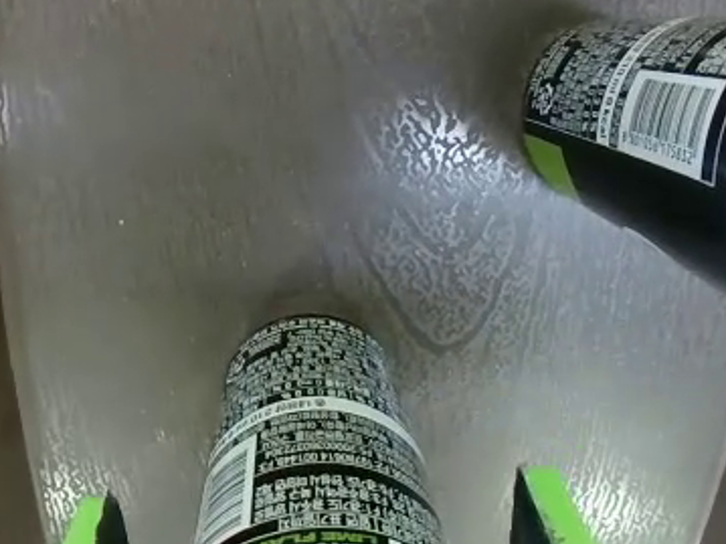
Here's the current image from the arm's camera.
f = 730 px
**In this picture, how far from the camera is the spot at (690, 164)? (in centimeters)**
10.7

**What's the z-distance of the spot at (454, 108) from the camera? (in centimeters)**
19.9

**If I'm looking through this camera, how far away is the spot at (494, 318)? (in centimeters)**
22.0

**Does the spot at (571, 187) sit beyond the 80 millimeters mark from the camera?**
Yes

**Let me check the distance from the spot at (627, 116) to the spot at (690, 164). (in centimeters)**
2.8

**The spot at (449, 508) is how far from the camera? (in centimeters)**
24.2

